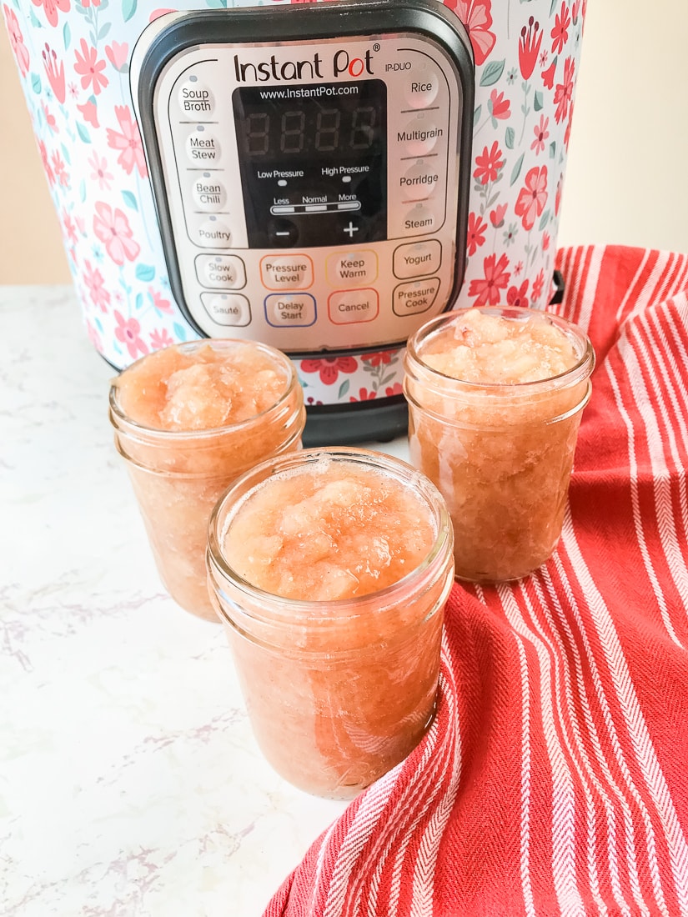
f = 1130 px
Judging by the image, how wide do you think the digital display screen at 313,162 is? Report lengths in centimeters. 6.5 centimeters.
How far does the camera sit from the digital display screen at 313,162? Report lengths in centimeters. 45.6 centimeters.
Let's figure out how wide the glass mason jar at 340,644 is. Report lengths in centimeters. 7.3 centimeters.
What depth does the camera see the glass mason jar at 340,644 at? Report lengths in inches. 14.7 inches.
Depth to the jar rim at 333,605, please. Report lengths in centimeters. 36.6 centimeters.
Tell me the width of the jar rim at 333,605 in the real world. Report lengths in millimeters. 62 millimeters.
